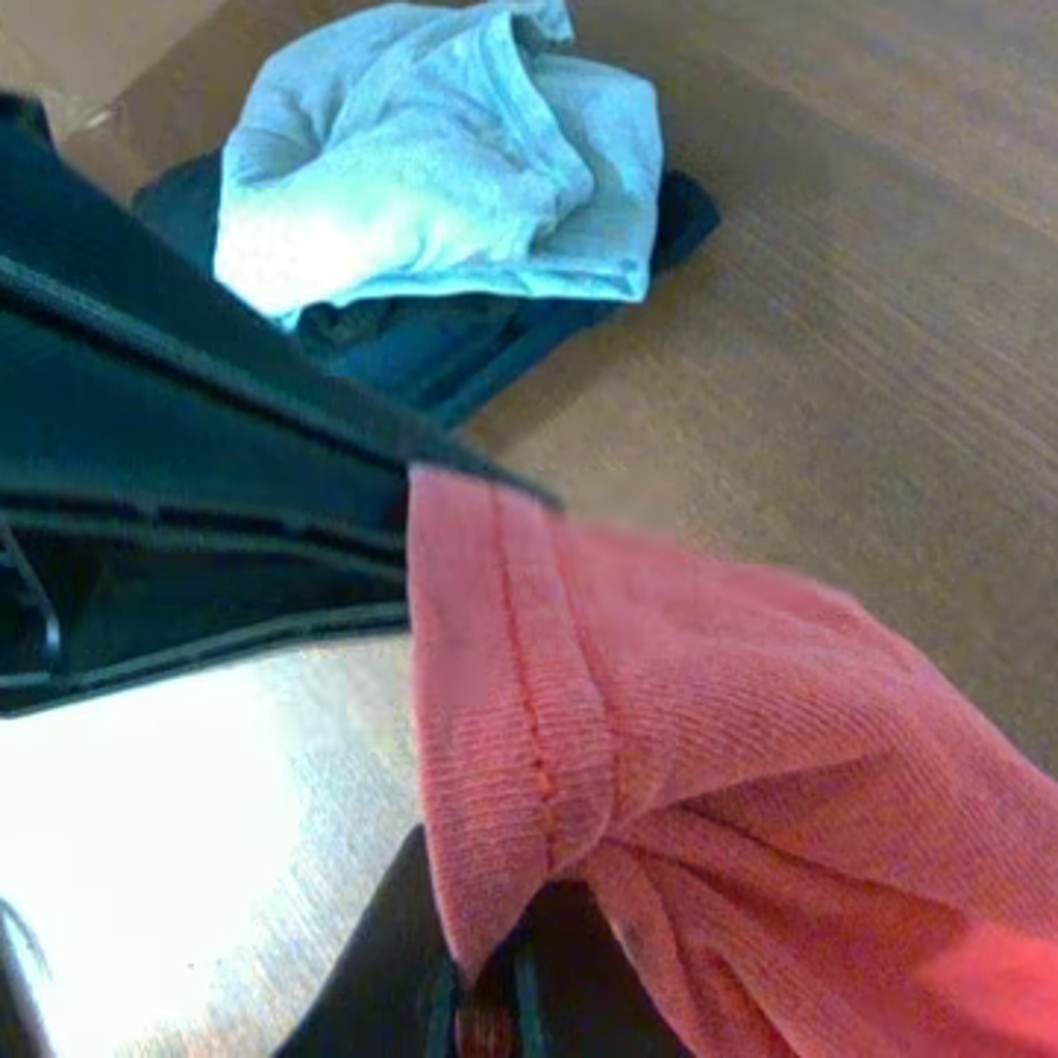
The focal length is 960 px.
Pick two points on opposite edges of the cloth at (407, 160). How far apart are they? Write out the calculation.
True size ≈ 21.4 cm
Edge pixels: (226, 174), (659, 141)
Size in pixels = sqrt((659 - 226)^2 + (174 - 141)^2) = 434 px
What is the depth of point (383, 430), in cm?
10.5
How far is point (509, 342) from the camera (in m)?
0.454
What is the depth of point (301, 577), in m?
0.119
